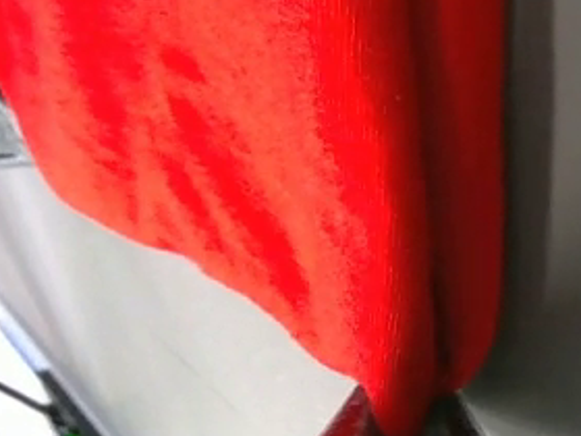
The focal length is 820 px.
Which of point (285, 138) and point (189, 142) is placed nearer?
point (285, 138)

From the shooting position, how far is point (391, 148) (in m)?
0.11

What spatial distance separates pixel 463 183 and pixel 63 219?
29.3 centimetres

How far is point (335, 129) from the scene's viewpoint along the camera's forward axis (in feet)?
0.36

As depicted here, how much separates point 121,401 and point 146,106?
338 mm

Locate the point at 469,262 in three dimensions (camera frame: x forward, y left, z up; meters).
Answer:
(0.113, -0.025, -0.006)

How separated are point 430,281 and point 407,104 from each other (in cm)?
2.7

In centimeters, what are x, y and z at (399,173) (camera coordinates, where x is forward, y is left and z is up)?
(10.8, -1.5, 0.6)

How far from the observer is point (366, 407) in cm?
12.4

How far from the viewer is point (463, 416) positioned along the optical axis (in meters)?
0.12

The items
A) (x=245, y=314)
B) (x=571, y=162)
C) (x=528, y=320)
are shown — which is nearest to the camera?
(x=571, y=162)

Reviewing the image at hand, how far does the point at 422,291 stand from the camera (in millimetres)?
116

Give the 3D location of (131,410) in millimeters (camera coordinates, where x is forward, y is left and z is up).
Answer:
(467, 88, -108)

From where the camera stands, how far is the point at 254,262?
0.546 ft

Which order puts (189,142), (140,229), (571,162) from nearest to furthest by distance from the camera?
(571,162)
(189,142)
(140,229)

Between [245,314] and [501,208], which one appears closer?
[501,208]

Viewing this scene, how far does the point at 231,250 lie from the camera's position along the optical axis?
6.81 inches

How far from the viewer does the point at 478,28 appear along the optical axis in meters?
0.10

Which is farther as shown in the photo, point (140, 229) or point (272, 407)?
point (272, 407)

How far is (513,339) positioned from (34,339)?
62.8 cm

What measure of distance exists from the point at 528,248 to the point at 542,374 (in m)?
0.02

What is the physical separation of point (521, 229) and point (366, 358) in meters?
0.03

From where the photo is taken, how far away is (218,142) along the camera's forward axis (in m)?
0.16
